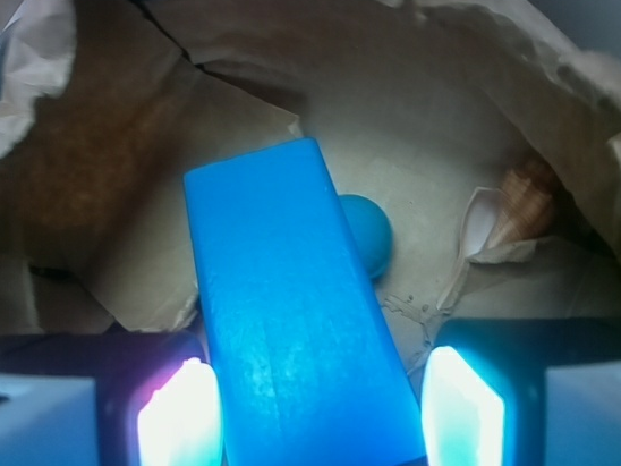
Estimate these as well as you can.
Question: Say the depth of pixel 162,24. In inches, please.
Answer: Pixel 162,24 sits about 7 in away.

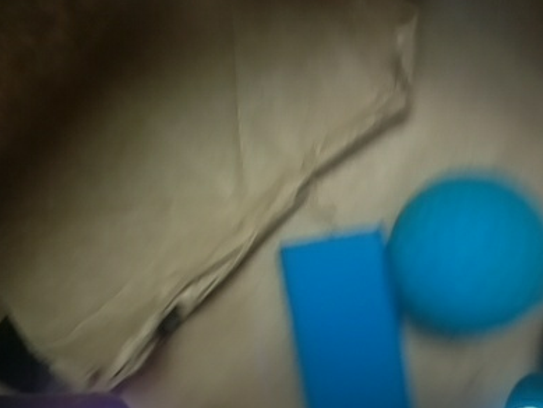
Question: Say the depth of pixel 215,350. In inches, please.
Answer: Pixel 215,350 sits about 5 in away.

